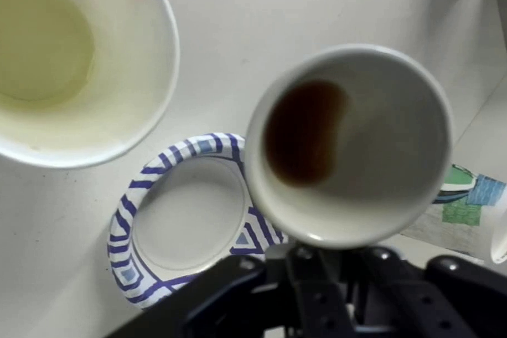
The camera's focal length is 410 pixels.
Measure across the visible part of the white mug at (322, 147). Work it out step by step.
Actual size ≈ 6.4 cm
Opposite edges: (245, 147), (451, 147)
Size in the image = 451 - 245 = 206 px
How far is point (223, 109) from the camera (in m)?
0.320
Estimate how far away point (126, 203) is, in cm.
26.0
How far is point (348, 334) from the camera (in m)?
0.085
